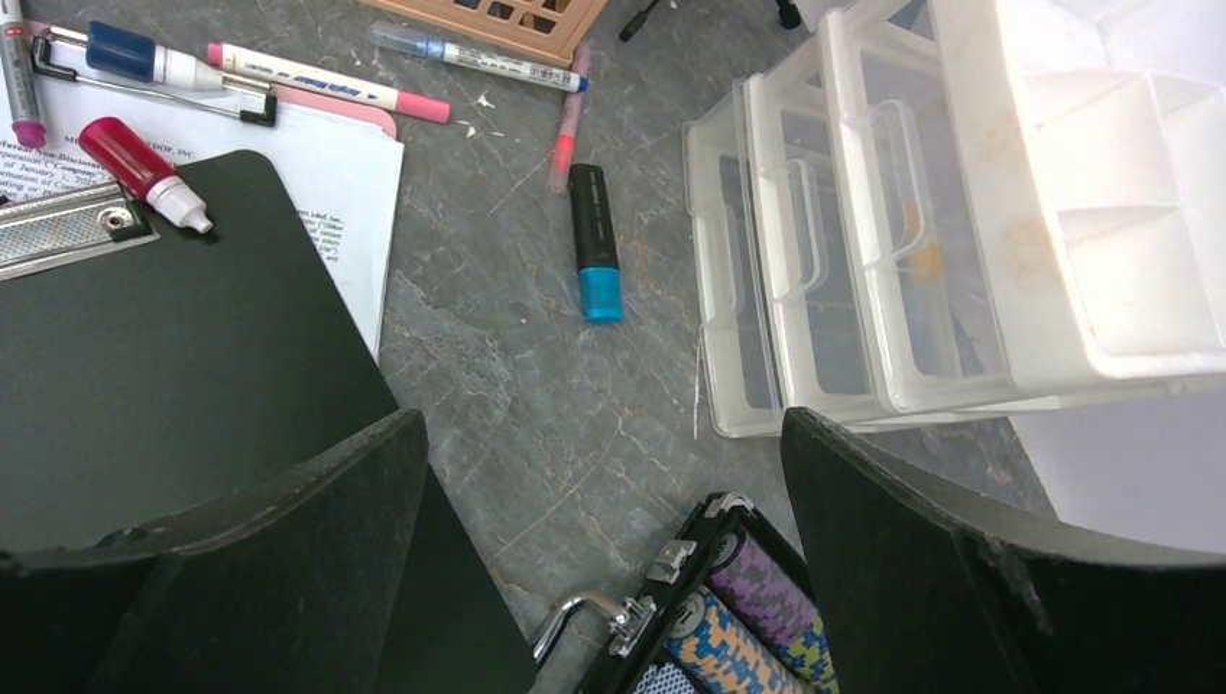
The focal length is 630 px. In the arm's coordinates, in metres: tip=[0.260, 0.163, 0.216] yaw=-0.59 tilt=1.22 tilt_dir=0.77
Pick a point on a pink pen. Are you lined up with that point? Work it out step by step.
Pink pen: pixel (564, 148)
Going straight down, the gripper lands at: (414, 476)
Offset right in the picture ≈ 0.074 m
Offset up in the picture ≈ 0.209 m
Picture right, in the arm's axes = (cos(yaw), sin(yaw)) = (cos(-0.59), sin(-0.59)) = (0.831, -0.556)
Picture up, in the arm's axes = (-sin(yaw), cos(yaw)) = (0.556, 0.831)
Move = offset right × picture right + offset up × picture up = 0.074 × (0.831, -0.556) + 0.209 × (0.556, 0.831) = (0.178, 0.133) m
Target = tip + move = (0.260, 0.163) + (0.178, 0.133) = (0.438, 0.296) m
Distance to move = √(0.178² + 0.133²) = 0.222 m
Lined up (within 0.02 m)? 0.222 ≥ 0.02, so no
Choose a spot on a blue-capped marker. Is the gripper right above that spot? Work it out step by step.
Blue-capped marker: pixel (589, 195)
Going straight down, the gripper lands at: (414, 476)
Offset right in the picture ≈ 0.092 m
Offset up in the picture ≈ 0.179 m
Picture right, in the arm's axes = (cos(yaw), sin(yaw)) = (cos(-0.59), sin(-0.59)) = (0.831, -0.556)
Picture up, in the arm's axes = (-sin(yaw), cos(yaw)) = (0.556, 0.831)
Move = offset right × picture right + offset up × picture up = 0.092 × (0.831, -0.556) + 0.179 × (0.556, 0.831) = (0.176, 0.098) m
Target = tip + move = (0.260, 0.163) + (0.176, 0.098) = (0.436, 0.261) m
Distance to move = √(0.176² + 0.098²) = 0.201 m
Lined up (within 0.02 m)? 0.201 ≥ 0.02, so no
